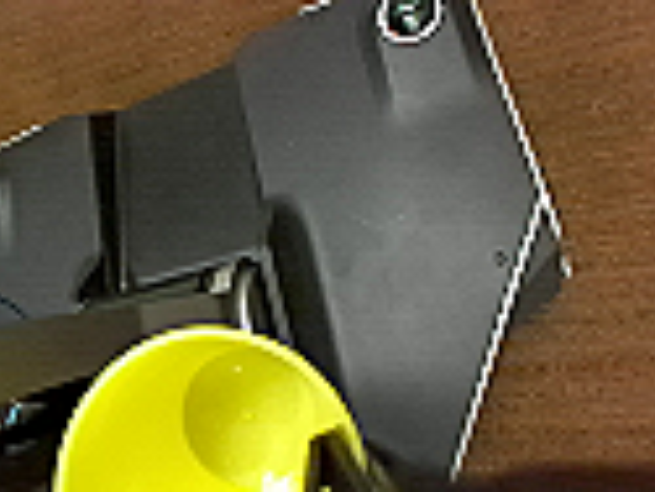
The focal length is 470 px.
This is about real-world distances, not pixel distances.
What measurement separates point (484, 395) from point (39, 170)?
1.860 ft

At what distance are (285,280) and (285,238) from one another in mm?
42

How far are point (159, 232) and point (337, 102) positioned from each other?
0.241m

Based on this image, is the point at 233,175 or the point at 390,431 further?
the point at 233,175

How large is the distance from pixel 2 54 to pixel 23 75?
0.263ft

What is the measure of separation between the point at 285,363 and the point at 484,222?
288 millimetres

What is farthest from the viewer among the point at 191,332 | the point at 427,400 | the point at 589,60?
the point at 589,60

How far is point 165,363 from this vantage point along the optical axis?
13.7 centimetres

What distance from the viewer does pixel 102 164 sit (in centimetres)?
53.4

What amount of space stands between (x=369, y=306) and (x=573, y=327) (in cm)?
20.9

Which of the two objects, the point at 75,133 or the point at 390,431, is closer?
the point at 390,431

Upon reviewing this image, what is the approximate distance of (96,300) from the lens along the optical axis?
40.5cm

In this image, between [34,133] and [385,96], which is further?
[34,133]

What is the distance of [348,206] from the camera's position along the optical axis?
434 millimetres

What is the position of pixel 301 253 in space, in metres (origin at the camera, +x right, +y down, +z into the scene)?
(-0.025, 0.007, 0.432)

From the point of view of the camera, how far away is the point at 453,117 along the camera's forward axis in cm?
43.0

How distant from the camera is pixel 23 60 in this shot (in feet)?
2.611

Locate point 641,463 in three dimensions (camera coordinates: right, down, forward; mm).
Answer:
(297, 207, 480)

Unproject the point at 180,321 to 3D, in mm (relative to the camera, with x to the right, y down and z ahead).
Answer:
(-95, 49, 299)

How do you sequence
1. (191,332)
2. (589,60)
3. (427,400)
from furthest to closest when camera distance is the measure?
(589,60) > (427,400) > (191,332)

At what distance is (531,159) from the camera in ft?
1.344

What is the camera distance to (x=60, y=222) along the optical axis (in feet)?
1.707

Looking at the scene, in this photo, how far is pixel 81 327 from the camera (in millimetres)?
220
